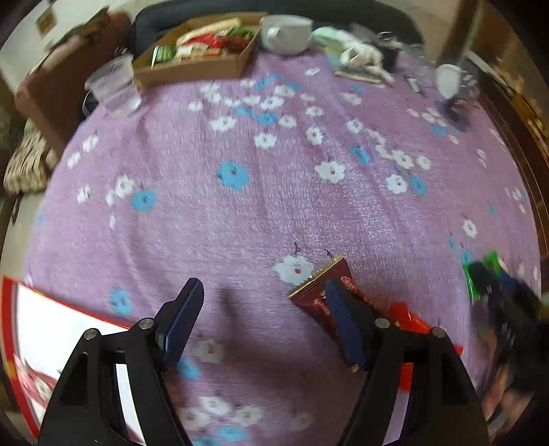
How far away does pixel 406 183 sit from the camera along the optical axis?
0.553 feet

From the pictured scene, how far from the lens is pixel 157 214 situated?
6.28 inches

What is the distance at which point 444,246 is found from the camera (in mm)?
146

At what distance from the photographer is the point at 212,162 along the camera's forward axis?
17.8cm

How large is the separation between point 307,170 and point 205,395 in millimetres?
194

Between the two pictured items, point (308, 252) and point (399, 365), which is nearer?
point (399, 365)

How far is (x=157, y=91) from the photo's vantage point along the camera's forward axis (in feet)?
0.774

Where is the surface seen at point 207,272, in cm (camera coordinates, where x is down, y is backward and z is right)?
(3.4, -14.4, -4.0)

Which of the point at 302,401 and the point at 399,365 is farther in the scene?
the point at 302,401

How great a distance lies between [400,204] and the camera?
160 mm

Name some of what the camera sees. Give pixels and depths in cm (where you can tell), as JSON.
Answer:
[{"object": "purple flowered tablecloth", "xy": [260, 191], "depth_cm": 16.7}, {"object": "clear plastic cup", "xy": [114, 85]}, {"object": "red packet", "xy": [408, 319], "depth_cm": 11.5}, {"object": "red-rimmed box", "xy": [51, 325]}, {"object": "white bowl", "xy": [284, 33]}, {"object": "brown snack packet", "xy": [317, 292], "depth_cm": 12.9}]

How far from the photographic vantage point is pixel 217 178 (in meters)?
0.172

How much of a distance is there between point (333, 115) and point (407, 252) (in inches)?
6.15

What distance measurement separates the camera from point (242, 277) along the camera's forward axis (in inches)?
5.63

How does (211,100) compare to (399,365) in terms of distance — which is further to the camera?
(211,100)

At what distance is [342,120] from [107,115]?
319mm

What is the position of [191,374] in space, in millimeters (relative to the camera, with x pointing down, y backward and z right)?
(104, -114, -51)

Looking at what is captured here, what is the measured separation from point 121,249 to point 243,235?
0.341 ft
